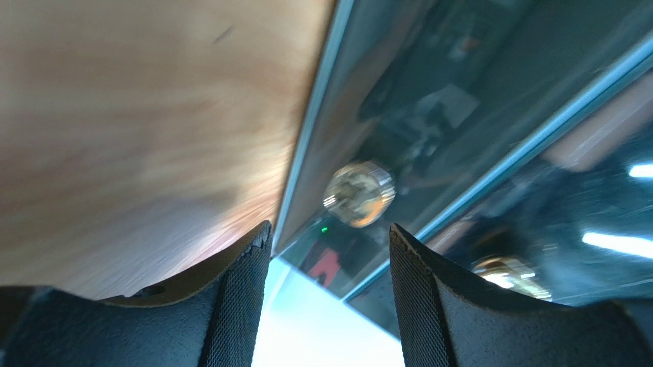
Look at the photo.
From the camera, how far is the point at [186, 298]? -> 6.6 centimeters.
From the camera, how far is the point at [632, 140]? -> 12.8 centimeters.
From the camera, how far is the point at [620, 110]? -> 12.5 centimeters.
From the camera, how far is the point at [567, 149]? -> 14.2 centimeters.
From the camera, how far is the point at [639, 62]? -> 11.4 centimeters.
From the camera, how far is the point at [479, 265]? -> 20.2 centimeters.
